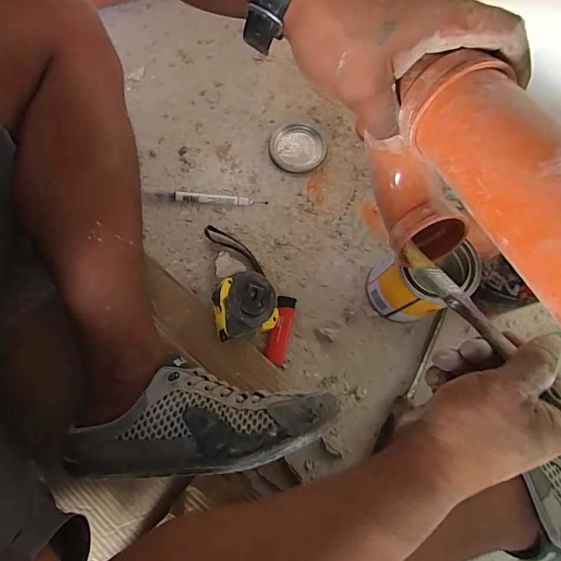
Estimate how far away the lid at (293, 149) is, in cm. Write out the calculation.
Edge pixels: (267, 148), (326, 148)
True size ≈ 7.9 cm
Size in the image = 326 - 267 = 59 px
Focal length ≈ 400 px
Depth = focal length × true size / size in the image = 400 × 7.9 / 59 = 53.6 cm
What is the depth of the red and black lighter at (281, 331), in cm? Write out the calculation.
Edge pixels: (286, 296), (272, 364)
True size ≈ 8.1 cm
Size in the image = √((286 - 272)² + (364 - 296)²) = 69 px
Depth = focal length × true size / size in the image = 400 × 8.1 / 69 = 47.0 cm
